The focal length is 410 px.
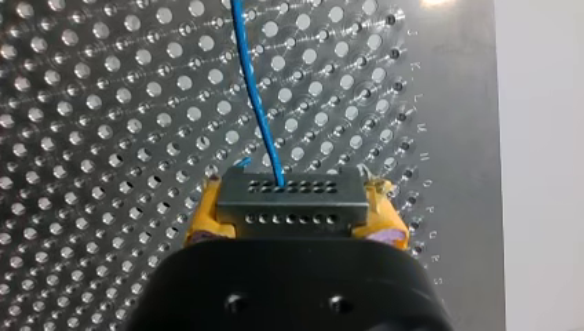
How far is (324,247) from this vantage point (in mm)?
86

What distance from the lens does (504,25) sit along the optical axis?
0.257 meters

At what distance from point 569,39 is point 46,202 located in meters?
0.367

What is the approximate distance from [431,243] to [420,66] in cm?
12.7

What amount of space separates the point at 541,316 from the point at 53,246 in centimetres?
38.9

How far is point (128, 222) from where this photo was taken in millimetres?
296

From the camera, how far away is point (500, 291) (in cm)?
31.5

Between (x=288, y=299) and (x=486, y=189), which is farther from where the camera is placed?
(x=486, y=189)

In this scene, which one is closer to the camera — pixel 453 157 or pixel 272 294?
pixel 272 294

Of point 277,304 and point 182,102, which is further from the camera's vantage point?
point 182,102

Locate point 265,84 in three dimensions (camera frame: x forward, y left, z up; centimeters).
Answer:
(26.3, 1.6, 5.5)

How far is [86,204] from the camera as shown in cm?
29.1

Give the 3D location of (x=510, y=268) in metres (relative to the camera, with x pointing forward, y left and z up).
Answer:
(0.323, -0.171, -0.076)

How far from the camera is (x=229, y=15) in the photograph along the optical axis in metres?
0.248

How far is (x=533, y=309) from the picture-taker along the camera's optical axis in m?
0.338

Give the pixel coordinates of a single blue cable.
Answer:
(258,104)

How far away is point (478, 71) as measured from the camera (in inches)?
10.19

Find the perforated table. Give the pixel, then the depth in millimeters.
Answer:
(103,138), 274 millimeters

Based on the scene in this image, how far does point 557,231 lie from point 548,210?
21mm
